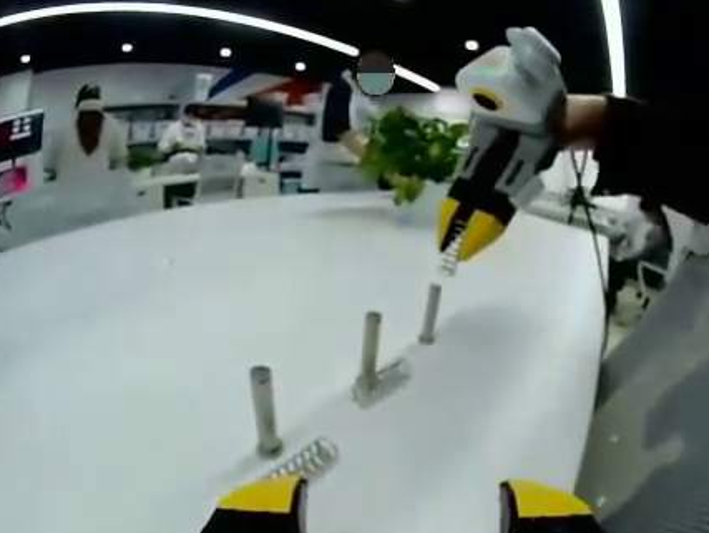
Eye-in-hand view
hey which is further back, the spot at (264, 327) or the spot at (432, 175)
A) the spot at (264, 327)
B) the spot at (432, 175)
B
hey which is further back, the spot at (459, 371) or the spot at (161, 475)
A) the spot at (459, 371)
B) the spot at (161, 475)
A
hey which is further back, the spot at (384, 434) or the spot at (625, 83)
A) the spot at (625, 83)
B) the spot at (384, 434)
A
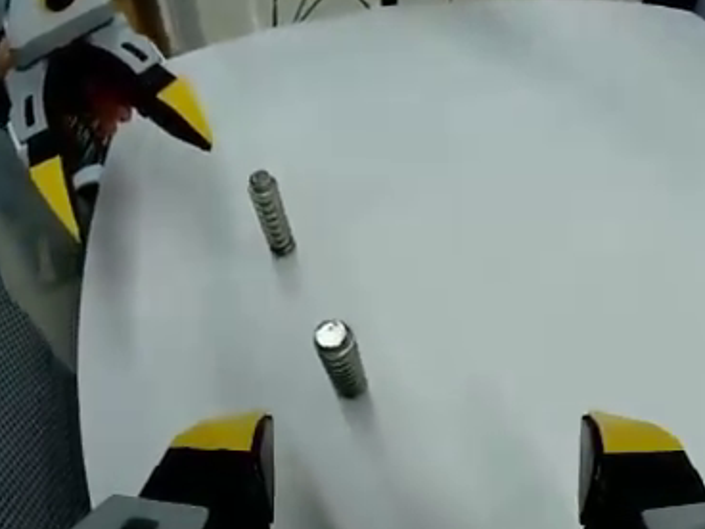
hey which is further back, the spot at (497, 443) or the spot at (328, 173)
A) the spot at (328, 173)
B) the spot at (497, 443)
A
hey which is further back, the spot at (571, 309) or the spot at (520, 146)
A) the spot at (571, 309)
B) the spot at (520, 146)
B
